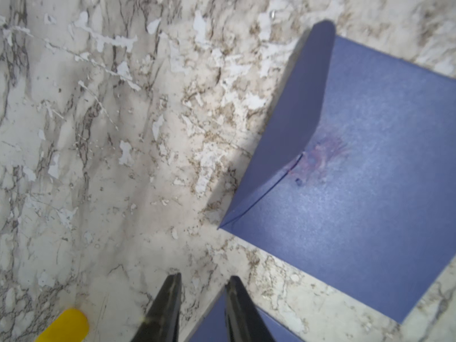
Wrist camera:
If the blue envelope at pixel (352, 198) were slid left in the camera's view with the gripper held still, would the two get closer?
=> Yes
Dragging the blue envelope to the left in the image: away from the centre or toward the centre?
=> Toward the centre
